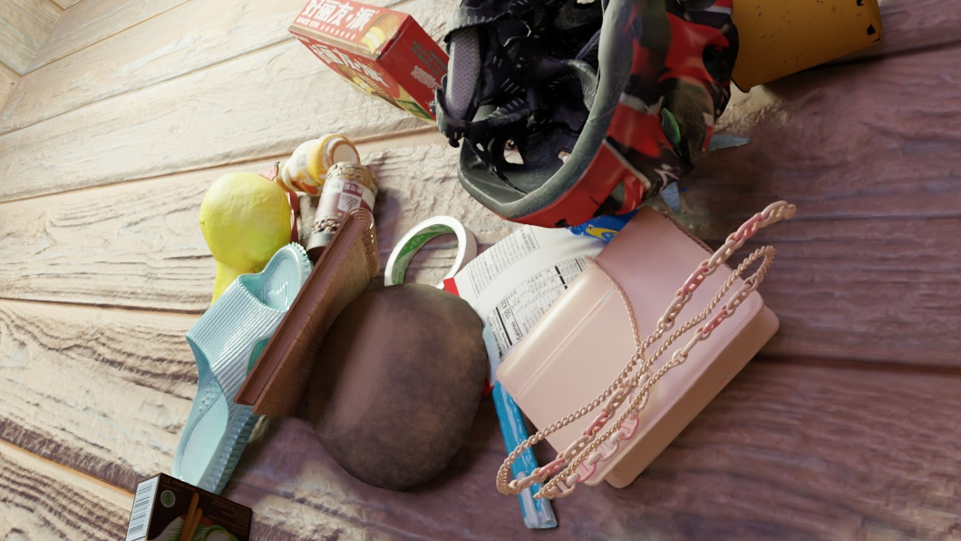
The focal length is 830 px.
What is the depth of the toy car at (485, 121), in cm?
77.8
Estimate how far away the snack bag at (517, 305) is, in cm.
63.4
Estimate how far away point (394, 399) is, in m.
0.608
